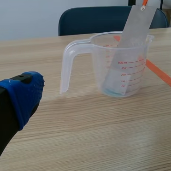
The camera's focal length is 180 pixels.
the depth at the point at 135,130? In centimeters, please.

22.2 centimeters

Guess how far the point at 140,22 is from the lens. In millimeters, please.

285 millimeters

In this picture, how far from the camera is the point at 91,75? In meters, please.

0.360 meters

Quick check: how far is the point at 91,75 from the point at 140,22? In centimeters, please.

13.5 centimeters

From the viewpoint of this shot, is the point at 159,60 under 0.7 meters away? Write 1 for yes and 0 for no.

1

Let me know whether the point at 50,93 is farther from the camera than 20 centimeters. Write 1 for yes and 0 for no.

1

